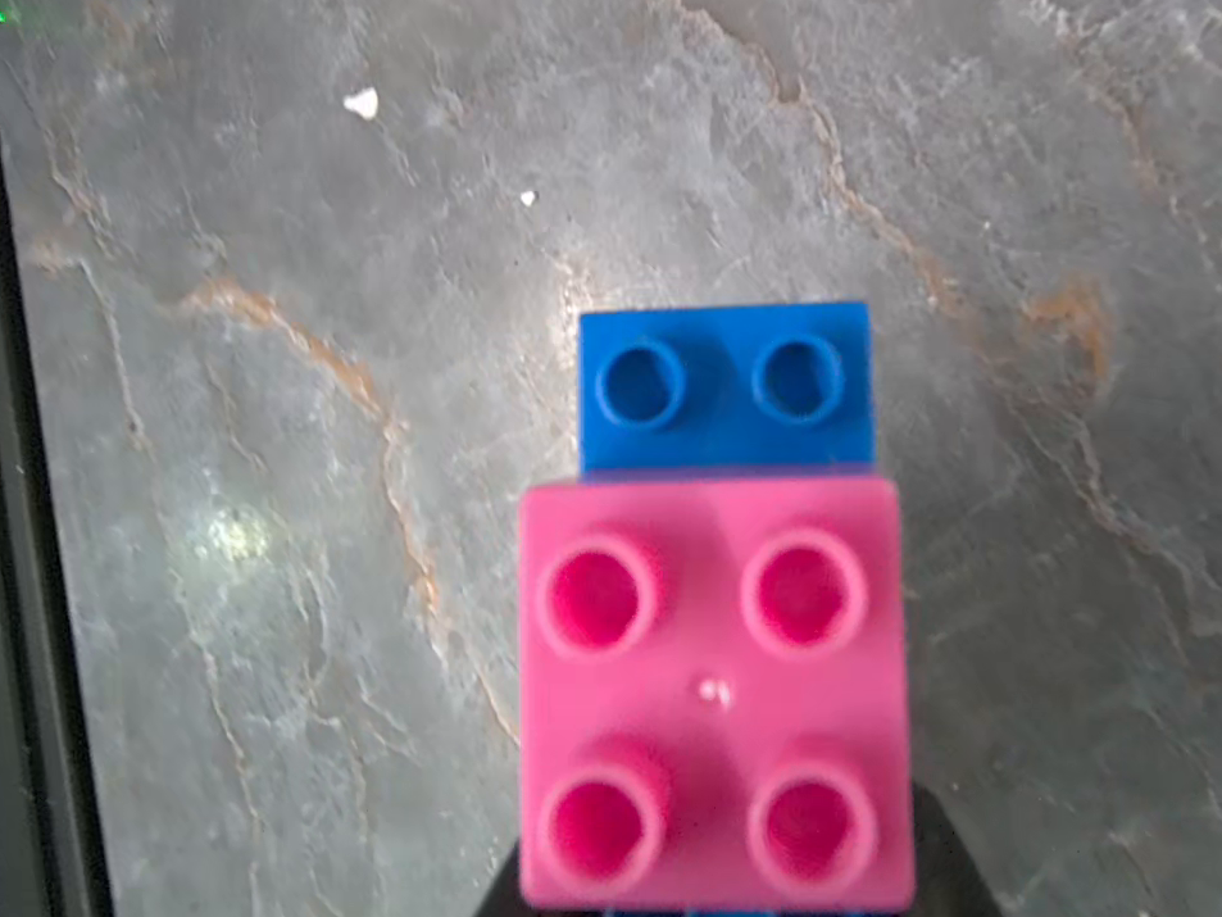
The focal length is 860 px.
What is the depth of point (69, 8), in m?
0.260
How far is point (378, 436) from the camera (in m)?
0.206
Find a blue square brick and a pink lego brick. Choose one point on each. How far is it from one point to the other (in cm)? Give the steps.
Blue square brick: at (704, 385), depth ≈ 9.0 cm
Pink lego brick: at (713, 598), depth ≈ 7.0 cm
Gap in the image plane ≈ 1.5 cm
Depth gap = 9.0 - 7.0 = 2.0 cm
Straight-line distance = √(gap in the image plane² + depth gap²) = √(1.5² + 2.0²) = 2.5 cm
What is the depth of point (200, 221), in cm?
23.3
